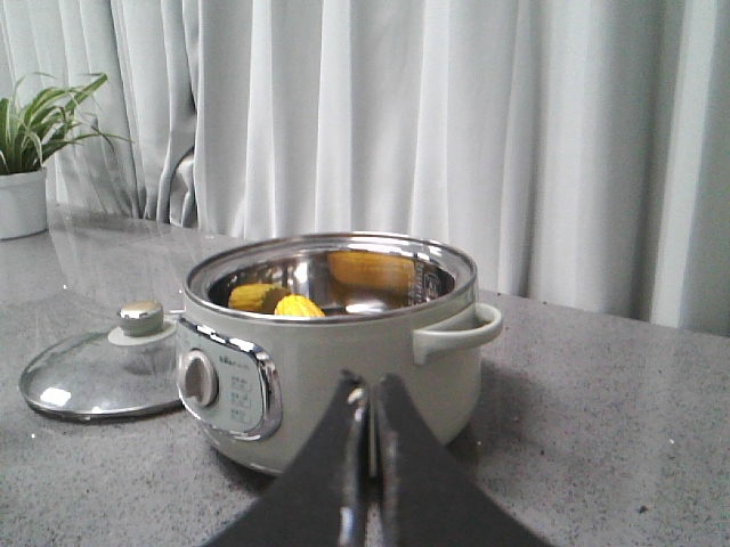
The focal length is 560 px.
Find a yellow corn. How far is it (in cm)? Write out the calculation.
Location: (286, 303)
Opposite edges: (276, 305), (317, 305)
Apparent size = 317 - 276 = 41 px
True size ≈ 3.7 cm
Depth = focal length · true size / apparent size = 560 · 3.7 / 41 = 50.5 cm
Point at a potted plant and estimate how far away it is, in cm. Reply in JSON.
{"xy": [29, 149], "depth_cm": 118.5}
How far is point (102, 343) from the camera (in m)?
0.630
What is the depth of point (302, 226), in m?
1.021
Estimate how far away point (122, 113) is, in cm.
127.6
